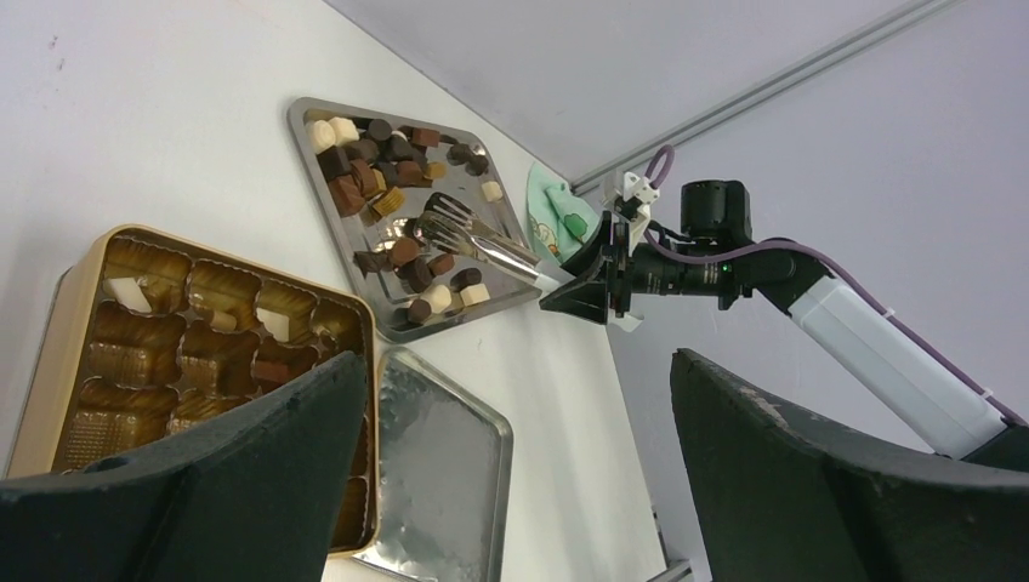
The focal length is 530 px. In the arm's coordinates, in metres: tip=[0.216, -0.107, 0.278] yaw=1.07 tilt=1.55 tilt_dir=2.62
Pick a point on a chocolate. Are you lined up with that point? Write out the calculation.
Chocolate: pixel (334, 160)
Where the gripper would land, going straight down: (120, 515)
Offset right in the picture: about 0.039 m
Offset up in the picture: about 0.322 m
Picture right, in the arm's axes = (cos(yaw), sin(yaw)) = (cos(1.07), sin(1.07)) = (0.480, 0.877)
Picture up, in the arm's axes = (-sin(yaw), cos(yaw)) = (-0.877, 0.480)
Move = offset right * picture right + offset up * picture up = 0.039 * (0.480, 0.877) + 0.322 * (-0.877, 0.480) = (-0.264, 0.189) m
New position = tip + move = (0.216, -0.107) + (-0.264, 0.189) = (-0.048, 0.082) m
Distance to move = sqrt((-0.264)^2 + 0.189^2) = 0.325 m
Lined up (within 0.02 m)? 0.325 >= 0.02, so no
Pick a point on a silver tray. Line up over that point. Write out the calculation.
Silver tray: pixel (380, 290)
Where the gripper would land, going straight down: (120, 515)
Offset right in the picture: about 0.132 m
Offset up in the picture: about 0.234 m
Picture right, in the arm's axes = (cos(yaw), sin(yaw)) = (cos(1.07), sin(1.07)) = (0.480, 0.877)
Picture up, in the arm's axes = (-sin(yaw), cos(yaw)) = (-0.877, 0.480)
Move = offset right * picture right + offset up * picture up = 0.132 * (0.480, 0.877) + 0.234 * (-0.877, 0.480) = (-0.142, 0.228) m
New position = tip + move = (0.216, -0.107) + (-0.142, 0.228) = (0.074, 0.121) m
Distance to move = sqrt((-0.142)^2 + 0.228^2) = 0.269 m
Lined up before the move (within 0.02 m)? 0.269 >= 0.02, so no
